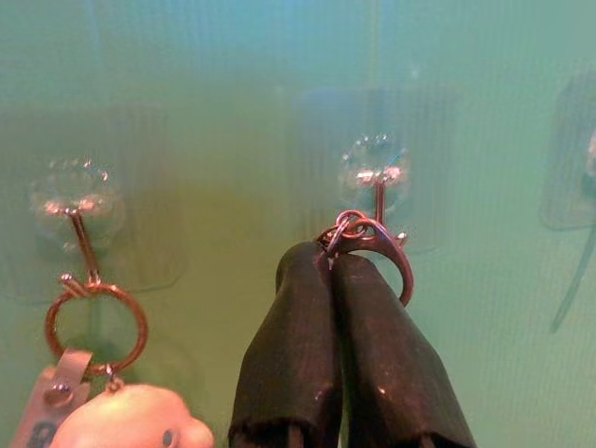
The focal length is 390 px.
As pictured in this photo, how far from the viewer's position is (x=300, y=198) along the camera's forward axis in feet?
0.392

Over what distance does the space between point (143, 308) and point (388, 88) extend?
0.103 meters

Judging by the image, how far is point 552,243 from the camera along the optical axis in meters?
0.139

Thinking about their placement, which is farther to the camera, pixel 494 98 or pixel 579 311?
pixel 579 311

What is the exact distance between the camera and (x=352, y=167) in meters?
0.119

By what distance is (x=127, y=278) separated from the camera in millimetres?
118

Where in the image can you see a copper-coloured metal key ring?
[96, 324]

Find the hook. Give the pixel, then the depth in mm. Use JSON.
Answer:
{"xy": [377, 191], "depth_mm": 122}

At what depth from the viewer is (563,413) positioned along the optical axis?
165 millimetres

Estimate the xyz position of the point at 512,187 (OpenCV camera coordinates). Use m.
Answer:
(0.074, -0.013, 0.130)

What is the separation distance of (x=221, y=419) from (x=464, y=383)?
0.316 feet

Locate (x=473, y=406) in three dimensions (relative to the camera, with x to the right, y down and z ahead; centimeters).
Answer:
(7.3, 7.6, 15.6)

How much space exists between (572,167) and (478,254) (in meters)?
0.045

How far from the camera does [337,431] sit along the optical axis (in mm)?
60

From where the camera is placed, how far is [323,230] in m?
0.122

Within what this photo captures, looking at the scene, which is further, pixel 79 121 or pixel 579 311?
pixel 579 311

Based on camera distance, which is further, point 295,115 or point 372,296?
point 295,115

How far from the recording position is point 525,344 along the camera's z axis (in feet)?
0.495

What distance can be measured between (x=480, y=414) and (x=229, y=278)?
12.1cm
